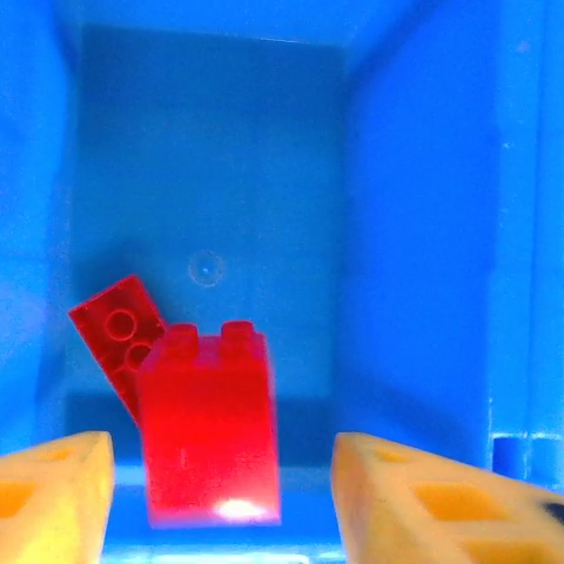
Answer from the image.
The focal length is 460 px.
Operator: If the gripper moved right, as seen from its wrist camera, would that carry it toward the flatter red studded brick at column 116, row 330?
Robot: no
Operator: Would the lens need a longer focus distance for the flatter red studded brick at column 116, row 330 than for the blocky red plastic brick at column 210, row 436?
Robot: yes
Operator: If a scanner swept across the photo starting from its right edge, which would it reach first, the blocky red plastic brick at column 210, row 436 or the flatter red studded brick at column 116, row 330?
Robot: the blocky red plastic brick
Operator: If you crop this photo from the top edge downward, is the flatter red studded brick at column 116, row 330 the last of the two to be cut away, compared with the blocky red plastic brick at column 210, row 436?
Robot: no
